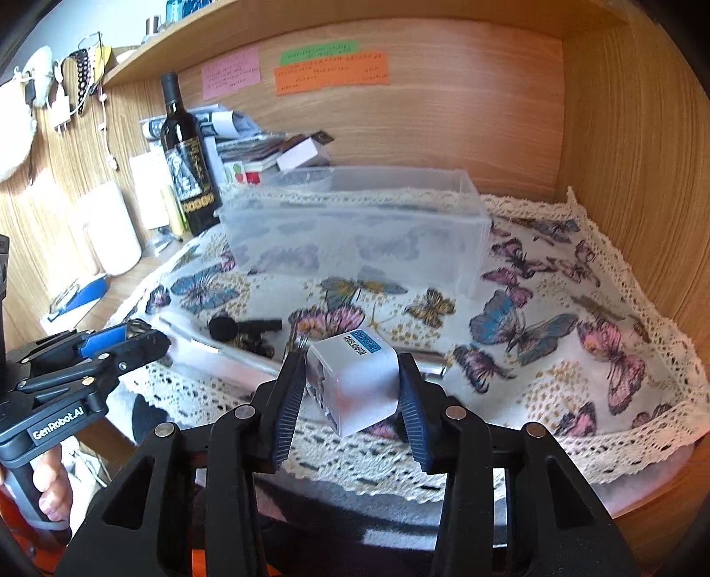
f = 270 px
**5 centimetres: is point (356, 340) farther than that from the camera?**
yes

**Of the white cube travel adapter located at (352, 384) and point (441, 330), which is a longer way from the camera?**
Farther: point (441, 330)

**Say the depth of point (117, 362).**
I'd estimate 10.9 centimetres.

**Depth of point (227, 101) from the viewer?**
I'd estimate 41.5 centimetres.

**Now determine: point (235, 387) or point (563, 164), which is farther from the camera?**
I think point (563, 164).

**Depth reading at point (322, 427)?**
Looks like 14.6 centimetres.

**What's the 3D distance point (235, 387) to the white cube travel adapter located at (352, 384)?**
Around 11.3 centimetres, point to point.

